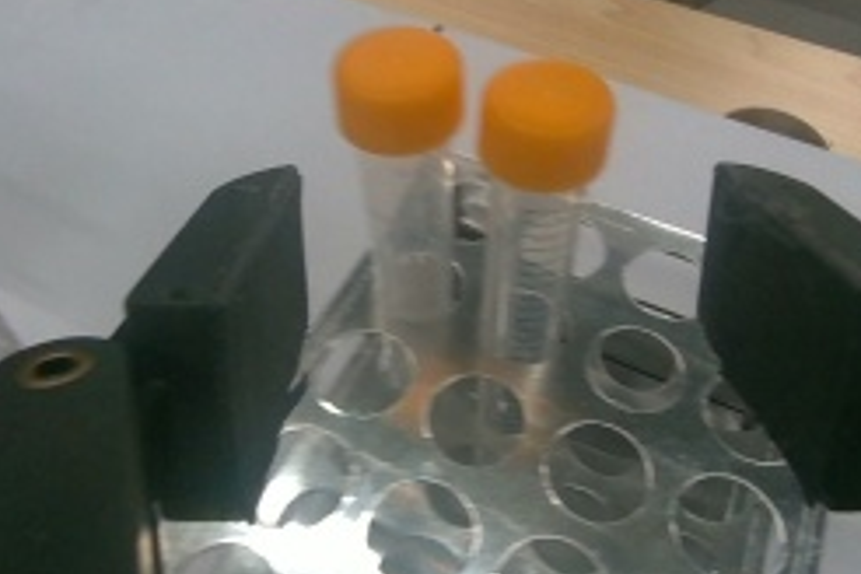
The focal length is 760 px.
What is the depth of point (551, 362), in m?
0.150
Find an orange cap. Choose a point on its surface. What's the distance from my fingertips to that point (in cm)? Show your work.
Where the fingertips would meet: pixel (511, 275), depth: about 11.2 cm
Orange cap: pixel (397, 71), depth: about 11.7 cm
Ahead = object depth - fingertip depth = 11.7 - 11.2 = 0.5 cm
Right of the fingertips: about -1.7 cm
Down from the fingertips: about -3.1 cm
Straight-line distance = sqrt(ahead^2 + right^2 + down^2) = sqrt(0.5^2 + (-1.7)^2 + (-3.1)^2) = 3.6 cm
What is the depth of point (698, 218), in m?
0.275
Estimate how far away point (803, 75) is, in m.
0.364
